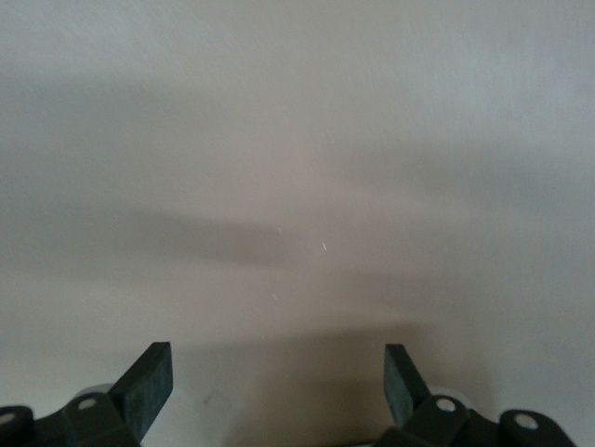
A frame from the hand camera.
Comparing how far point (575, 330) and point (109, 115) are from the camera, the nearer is point (109, 115).
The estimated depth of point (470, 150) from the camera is 25 centimetres.
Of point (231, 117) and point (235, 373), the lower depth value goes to point (231, 117).
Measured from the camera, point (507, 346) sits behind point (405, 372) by 18 centimetres.
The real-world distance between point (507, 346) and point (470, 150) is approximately 18 centimetres.
